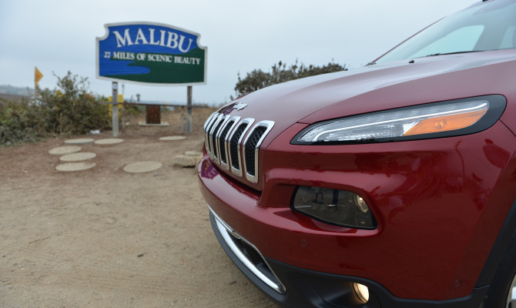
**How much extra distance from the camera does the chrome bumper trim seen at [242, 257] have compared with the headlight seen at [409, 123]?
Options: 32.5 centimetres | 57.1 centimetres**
32.5 centimetres

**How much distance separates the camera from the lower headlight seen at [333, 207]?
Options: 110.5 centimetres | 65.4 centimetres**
110.5 centimetres

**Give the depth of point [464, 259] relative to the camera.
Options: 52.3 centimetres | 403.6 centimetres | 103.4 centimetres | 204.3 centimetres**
103.4 centimetres

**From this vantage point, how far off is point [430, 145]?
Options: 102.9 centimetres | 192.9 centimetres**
102.9 centimetres

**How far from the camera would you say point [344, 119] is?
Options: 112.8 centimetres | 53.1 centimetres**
112.8 centimetres

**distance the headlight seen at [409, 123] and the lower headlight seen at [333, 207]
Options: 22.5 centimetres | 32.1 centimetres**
32.1 centimetres

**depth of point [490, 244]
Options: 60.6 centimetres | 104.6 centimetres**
104.6 centimetres

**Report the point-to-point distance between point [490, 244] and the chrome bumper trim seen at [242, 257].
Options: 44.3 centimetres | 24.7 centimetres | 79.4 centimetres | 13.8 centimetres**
79.4 centimetres

